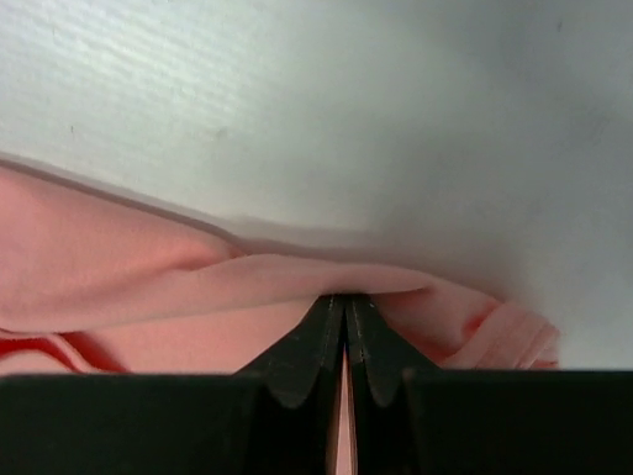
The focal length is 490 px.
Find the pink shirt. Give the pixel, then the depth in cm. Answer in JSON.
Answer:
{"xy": [77, 267], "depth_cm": 14.0}

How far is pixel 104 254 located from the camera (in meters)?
0.138

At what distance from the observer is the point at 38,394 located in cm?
3.4

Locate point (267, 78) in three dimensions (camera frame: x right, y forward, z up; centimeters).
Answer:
(-1.2, 11.4, 3.7)

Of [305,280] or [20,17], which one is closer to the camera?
[20,17]

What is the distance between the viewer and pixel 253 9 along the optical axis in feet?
0.346

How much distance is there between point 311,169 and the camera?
0.128m

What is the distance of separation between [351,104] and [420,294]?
0.204 feet

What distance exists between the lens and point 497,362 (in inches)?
5.99

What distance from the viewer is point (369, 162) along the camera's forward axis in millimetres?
126

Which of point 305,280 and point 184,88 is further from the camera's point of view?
point 305,280

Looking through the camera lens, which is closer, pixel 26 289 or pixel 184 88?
pixel 184 88

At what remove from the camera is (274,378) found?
79 mm

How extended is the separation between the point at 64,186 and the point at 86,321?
0.042 meters

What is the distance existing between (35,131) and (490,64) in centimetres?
11.3

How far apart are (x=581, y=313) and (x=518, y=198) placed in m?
0.054

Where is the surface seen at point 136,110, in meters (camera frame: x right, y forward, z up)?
(-0.044, 0.120, 0.031)

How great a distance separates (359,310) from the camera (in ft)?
0.383
